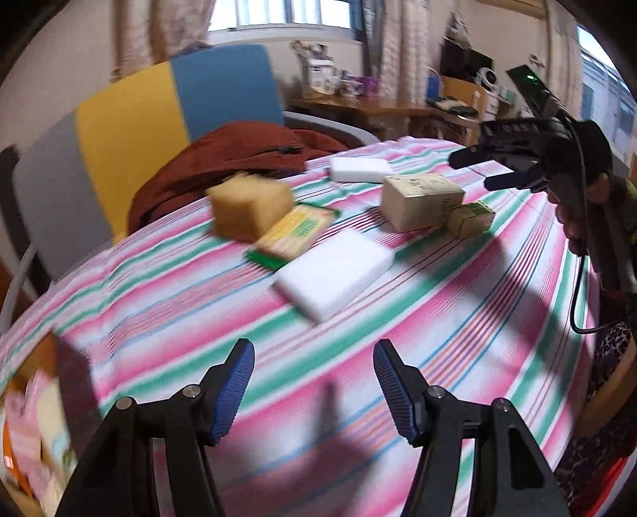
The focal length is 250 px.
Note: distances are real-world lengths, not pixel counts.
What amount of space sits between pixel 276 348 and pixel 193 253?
0.16 meters

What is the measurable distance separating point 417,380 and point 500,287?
20.2cm

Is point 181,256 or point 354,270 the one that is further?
point 181,256

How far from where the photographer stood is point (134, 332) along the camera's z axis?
0.19 metres

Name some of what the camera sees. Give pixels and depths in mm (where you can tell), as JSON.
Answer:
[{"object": "container", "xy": [31, 417]}, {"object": "tan sponge cube", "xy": [249, 207], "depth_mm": 233}, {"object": "white foam block", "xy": [333, 275], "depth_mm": 204}, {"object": "rust-red garment", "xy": [239, 153], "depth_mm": 352}]

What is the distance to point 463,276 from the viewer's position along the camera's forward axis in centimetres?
21.9

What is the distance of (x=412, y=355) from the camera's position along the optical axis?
0.17 m

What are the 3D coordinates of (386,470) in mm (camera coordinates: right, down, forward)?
(45, 119, 111)

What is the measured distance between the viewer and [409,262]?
0.24m

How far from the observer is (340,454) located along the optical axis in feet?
0.40

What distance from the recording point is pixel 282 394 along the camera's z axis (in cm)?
15.4

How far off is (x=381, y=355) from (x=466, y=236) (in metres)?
0.24

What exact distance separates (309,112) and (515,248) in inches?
42.06

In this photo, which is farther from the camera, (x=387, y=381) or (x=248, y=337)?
(x=248, y=337)

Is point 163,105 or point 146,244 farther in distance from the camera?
point 163,105

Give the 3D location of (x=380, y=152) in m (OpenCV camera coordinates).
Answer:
(0.138, -0.258, 0.442)

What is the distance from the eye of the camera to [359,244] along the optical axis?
22.9cm

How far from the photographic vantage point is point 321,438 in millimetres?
131
